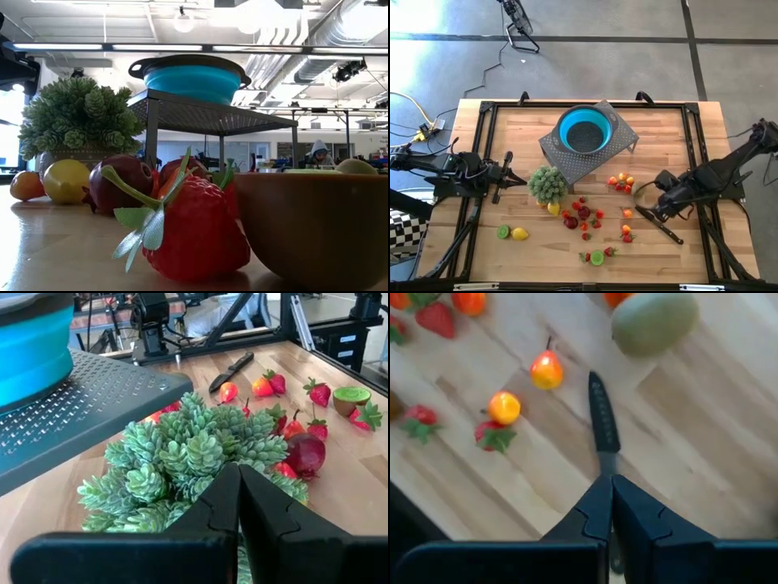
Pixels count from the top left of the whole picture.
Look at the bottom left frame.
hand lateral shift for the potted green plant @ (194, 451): Left: 2.1 cm.
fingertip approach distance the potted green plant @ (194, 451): 4.1 cm.
